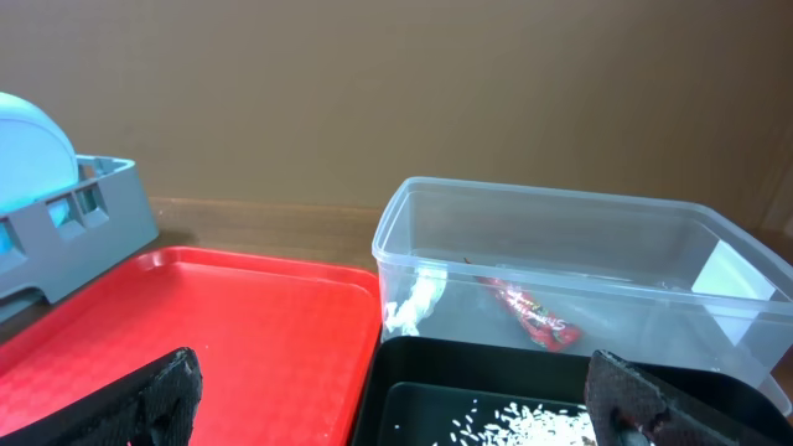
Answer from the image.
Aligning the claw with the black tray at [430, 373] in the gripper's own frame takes 1.1 inches right and 6.7 inches down.
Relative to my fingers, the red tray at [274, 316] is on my left.
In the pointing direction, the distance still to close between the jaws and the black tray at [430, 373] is 6.6 inches.
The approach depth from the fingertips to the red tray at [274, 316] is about 9.7 inches.
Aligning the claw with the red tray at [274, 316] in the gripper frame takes 4.6 inches left and 6.9 inches down.
